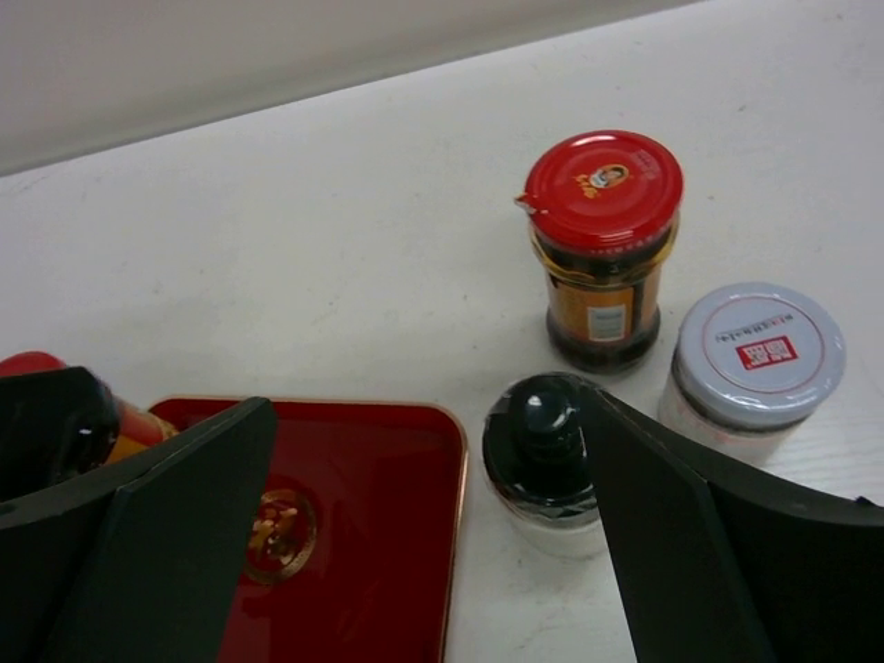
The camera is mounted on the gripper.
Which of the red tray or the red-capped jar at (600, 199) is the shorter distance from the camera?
The red-capped jar.
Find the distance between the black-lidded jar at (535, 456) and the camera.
196 mm.
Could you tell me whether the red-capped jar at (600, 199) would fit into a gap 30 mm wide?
No.
